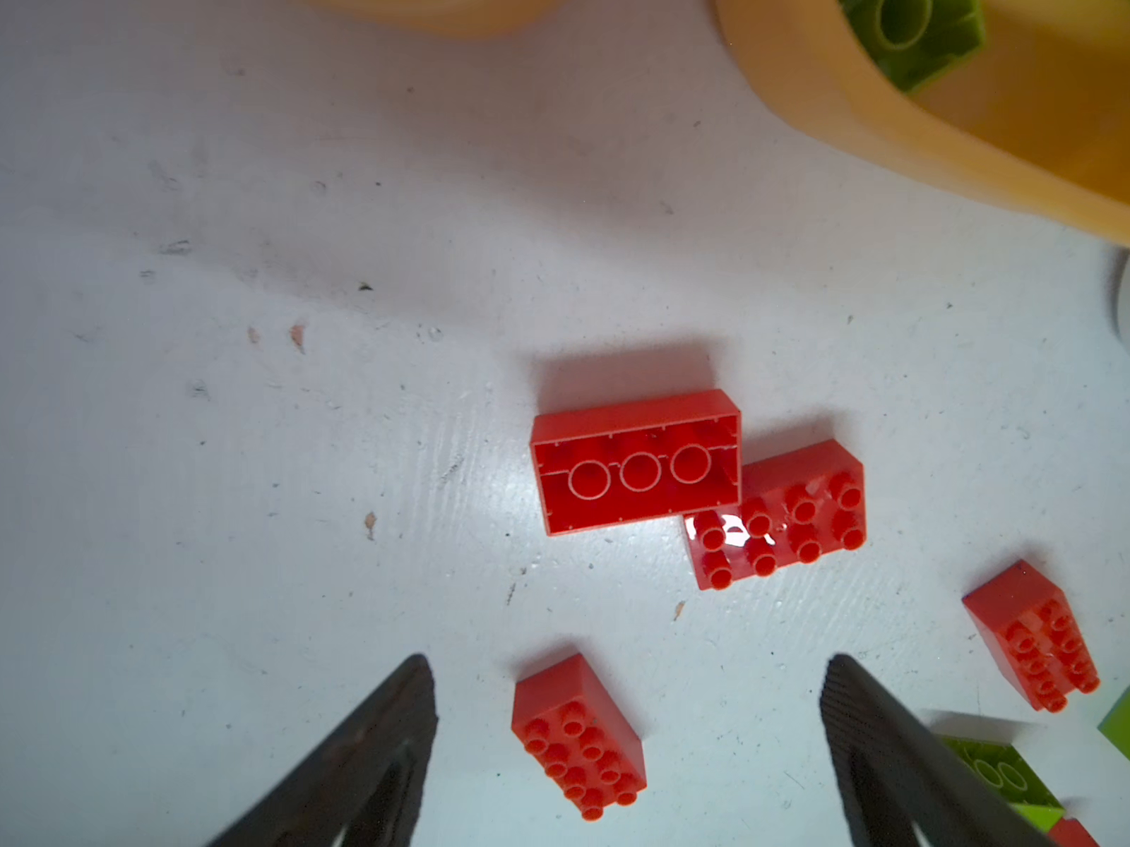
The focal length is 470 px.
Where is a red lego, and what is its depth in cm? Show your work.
Pixel: (571, 728)
Edge pixels: (535, 675), (624, 805)
Apparent size = sqrt((624 - 535)^2 + (805 - 675)^2) = 158 px
True size: about 6.7 cm
Depth = focal length * true size / apparent size = 470 * 6.7 / 158 = 19.9 cm
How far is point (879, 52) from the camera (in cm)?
11.2
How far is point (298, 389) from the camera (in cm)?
14.8
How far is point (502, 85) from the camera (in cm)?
12.6
